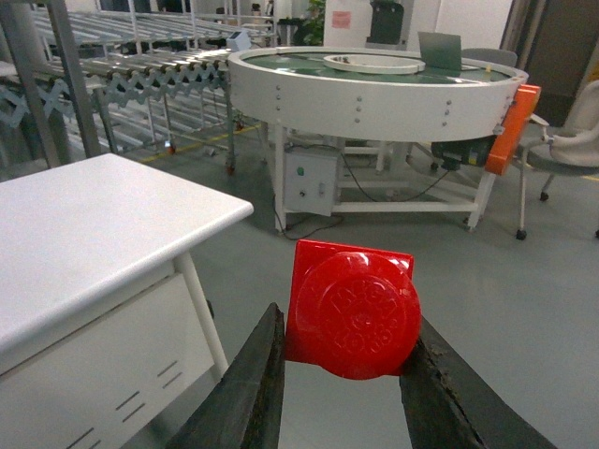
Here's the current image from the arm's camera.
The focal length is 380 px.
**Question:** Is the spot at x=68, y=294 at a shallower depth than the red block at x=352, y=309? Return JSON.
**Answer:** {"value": false}

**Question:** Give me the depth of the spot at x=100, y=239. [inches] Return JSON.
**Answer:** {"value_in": 24.0}

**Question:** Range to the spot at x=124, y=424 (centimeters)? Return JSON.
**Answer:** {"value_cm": 73.9}

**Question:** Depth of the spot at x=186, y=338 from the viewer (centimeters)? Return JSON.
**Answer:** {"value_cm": 83.0}

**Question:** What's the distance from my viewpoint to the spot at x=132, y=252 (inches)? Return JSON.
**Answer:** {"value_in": 22.9}

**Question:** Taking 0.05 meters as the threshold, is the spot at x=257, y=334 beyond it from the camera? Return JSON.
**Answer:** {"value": true}

